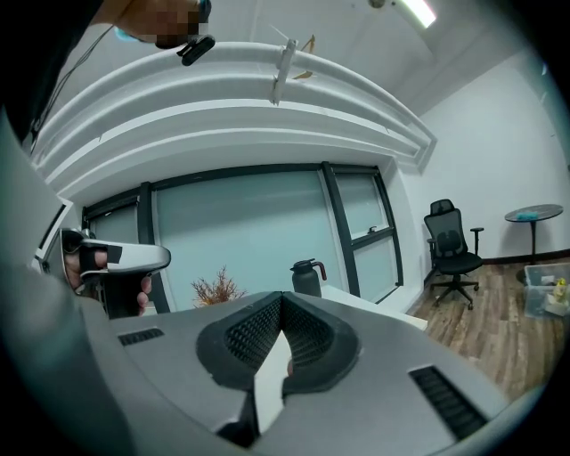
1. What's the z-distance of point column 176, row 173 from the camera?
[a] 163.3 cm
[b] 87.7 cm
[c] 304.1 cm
b
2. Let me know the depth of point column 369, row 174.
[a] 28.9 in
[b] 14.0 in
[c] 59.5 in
c
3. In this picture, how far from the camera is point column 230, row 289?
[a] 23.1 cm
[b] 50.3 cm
b
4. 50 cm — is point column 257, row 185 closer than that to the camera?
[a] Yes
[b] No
b
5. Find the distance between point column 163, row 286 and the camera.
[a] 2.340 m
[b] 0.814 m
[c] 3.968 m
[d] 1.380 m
b
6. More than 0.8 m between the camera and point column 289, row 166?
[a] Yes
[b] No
a
